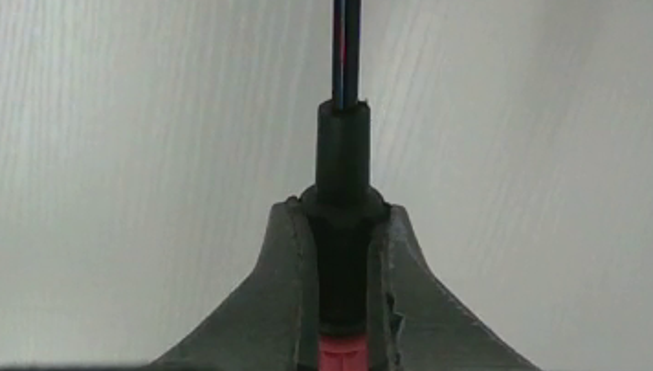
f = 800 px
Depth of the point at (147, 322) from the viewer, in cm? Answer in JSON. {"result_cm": 37.4}
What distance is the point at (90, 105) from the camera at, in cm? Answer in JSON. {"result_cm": 33.0}
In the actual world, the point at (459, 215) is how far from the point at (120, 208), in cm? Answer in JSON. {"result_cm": 14.8}
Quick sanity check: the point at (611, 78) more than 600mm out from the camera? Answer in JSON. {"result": false}
